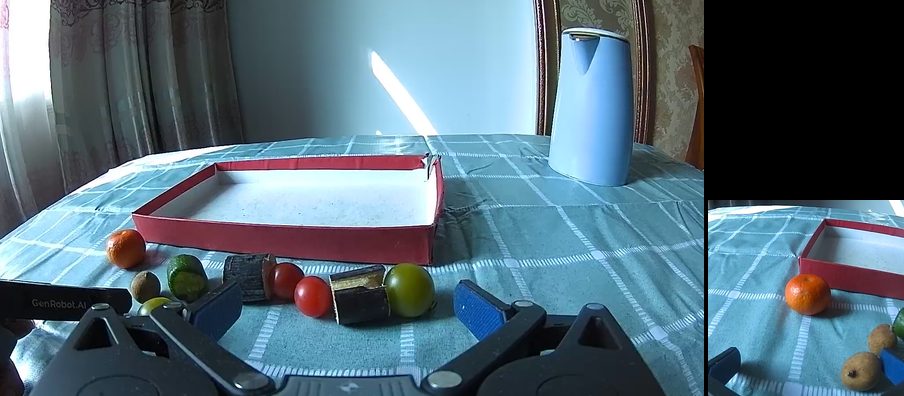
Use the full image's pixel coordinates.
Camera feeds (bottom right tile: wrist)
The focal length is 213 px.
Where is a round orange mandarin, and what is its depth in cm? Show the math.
Pixel: (807, 298)
Edge pixels: (784, 294), (830, 294)
Span in the image = 830 - 784 = 46 px
Actual span ≈ 4.4 cm
Depth = focal length * actual span / span in the image = 213 * 4.4 / 46 = 20.4 cm
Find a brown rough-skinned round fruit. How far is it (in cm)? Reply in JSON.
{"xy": [861, 371], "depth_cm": 13.2}
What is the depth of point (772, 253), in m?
0.319
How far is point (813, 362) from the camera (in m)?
0.163
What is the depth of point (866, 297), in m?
0.236
